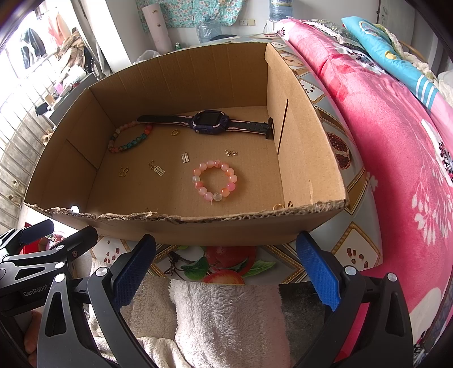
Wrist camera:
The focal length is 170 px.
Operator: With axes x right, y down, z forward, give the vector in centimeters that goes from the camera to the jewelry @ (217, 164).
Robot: (-0.8, -2.8, 20.6)
